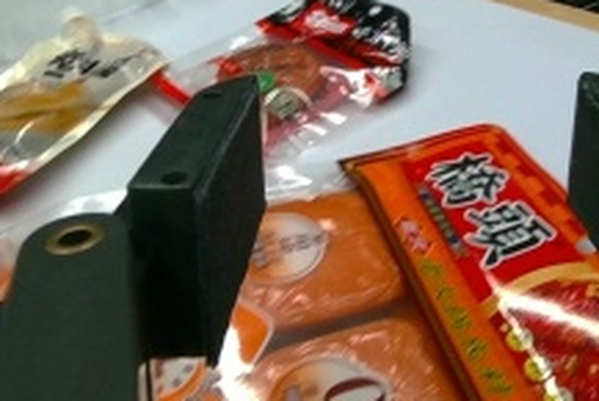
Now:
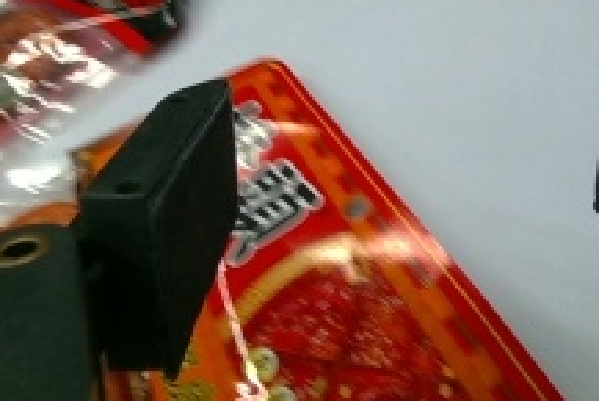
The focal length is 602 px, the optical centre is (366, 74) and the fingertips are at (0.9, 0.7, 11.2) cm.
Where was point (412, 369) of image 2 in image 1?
out of view
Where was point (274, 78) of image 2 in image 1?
[498, 140]
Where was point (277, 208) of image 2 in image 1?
[517, 234]
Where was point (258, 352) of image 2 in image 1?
[517, 331]
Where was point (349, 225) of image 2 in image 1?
[582, 256]
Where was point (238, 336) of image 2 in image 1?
[500, 316]
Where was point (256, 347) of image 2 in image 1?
[515, 327]
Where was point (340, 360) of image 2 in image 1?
[587, 347]
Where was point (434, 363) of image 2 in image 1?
out of view
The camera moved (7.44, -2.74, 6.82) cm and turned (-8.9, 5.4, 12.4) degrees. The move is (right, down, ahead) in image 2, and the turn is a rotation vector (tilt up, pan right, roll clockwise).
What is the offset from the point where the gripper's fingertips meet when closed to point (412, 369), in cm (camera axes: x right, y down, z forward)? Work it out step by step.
Match in image 1: out of view, so can't triangulate
Depth by eye ≈ 14.0 cm
Right of the camera = (x − centre x) × depth / focal length = (412 − 366) × 14.0 / 602 = 1.1 cm
Down from the camera = (y − centre y) × depth / focal length = (369 − 74) × 14.0 / 602 = 6.9 cm
From the fingertips = (right, down, depth) − fingertips = (1.1, 6.9, 14.0) − (0.9, 0.7, 11.2) = (0.2, 6.2, 2.8) cm
Is that point where the fingertips would close? no
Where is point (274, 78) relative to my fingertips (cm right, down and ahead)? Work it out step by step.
Match in image 1: (498, 140)
Lens distortion: small
With the camera's turn undone = (498, 140) rotated by (8.9, -5.4, -12.4) degrees = (441, 23)
Parallax in x = 441 − 274 = 167 px
Pixels from centre = 441 − 366 = 75 px
Depth = (focal length × move right − pixels from centre × move ahead) / parallax = (602 × 7.44 − 75 × 6.82) / 167 = (4478.88 − 511.5) / 167 = 3967.38 / 167 = 23.8 cm
Right of the camera = (x − centre x) × depth / focal length = (274 − 366) × 23.8 / 602 = -3.6 cm
Down from the camera = (y − centre y) × depth / focal length = (78 − 74) × 23.8 / 602 = 0.2 cm
From the fingertips = (right, down, depth) − fingertips = (-3.6, 0.2, 23.8) − (0.9, 0.7, 11.2) = (-4.5, -0.5, 12.6) cm
Is that point where the fingertips would close? no
